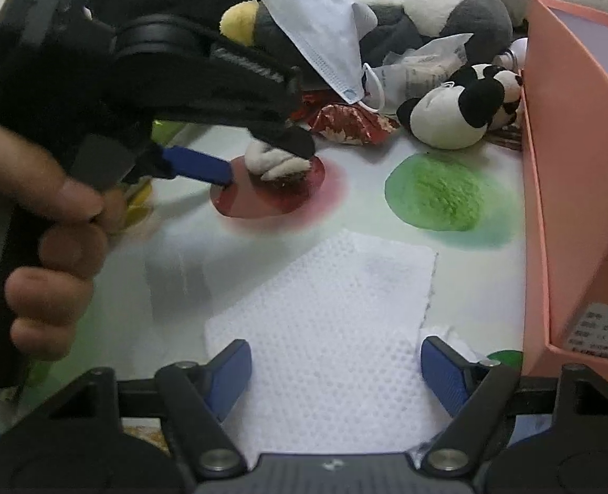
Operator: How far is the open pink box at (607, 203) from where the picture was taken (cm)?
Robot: 9.0 centimeters
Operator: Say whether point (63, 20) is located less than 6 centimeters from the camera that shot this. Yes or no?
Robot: no
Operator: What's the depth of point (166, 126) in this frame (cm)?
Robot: 29.9 centimeters
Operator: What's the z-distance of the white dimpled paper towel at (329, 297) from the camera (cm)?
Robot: 19.4 centimeters
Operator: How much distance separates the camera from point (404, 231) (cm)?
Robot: 22.3 centimeters
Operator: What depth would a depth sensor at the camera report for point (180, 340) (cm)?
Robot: 18.6 centimeters
